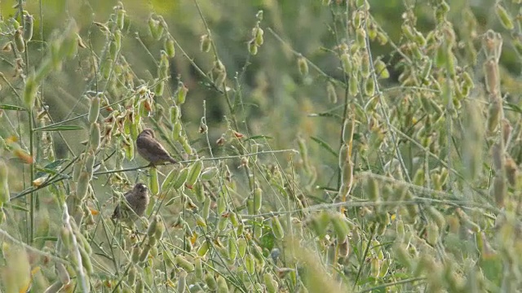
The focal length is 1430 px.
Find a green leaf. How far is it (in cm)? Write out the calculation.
Location: (61, 128)
Edges: (37, 129), (82, 127)
Size in pixels = √((82 − 37)² + (129 − 127)²) = 45 px
Actual size ≈ 8.2 cm
Depth = focal length × actual size ÷ size in pixels = 1430 × 8.2 ÷ 45 = 260.6 cm
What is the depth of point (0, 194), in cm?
220.7
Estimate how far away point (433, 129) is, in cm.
354.6
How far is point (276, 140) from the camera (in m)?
4.11
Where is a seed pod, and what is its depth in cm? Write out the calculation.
Location: (498, 190)
Edges: (498, 174), (499, 207)
Size in pixels = √((499 − 498)² + (207 − 174)²) = 33 px
Actual size ≈ 4.7 cm
Depth = focal length × actual size ÷ size in pixels = 1430 × 4.7 ÷ 33 = 203.7 cm
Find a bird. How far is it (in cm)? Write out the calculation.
Location: (152, 148)
Edges: (139, 134), (173, 163)
Size in pixels = √((173 − 139)² + (163 − 134)²) = 45 px
Actual size ≈ 9.7 cm
Depth = focal length × actual size ÷ size in pixels = 1430 × 9.7 ÷ 45 = 308.2 cm
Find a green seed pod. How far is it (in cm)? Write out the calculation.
Location: (493, 115)
Edges: (490, 133), (497, 99)
Size in pixels = √((497 − 490)² + (133 − 99)²) = 35 px
Actual size ≈ 5.1 cm
Depth = focal length × actual size ÷ size in pixels = 1430 × 5.1 ÷ 35 = 208.4 cm
